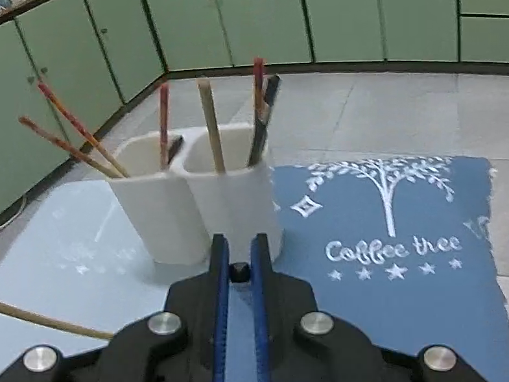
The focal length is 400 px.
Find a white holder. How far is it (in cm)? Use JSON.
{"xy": [156, 201], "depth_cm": 34.9}
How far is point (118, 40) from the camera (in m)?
2.02
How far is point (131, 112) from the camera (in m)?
2.13
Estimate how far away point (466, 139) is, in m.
1.26
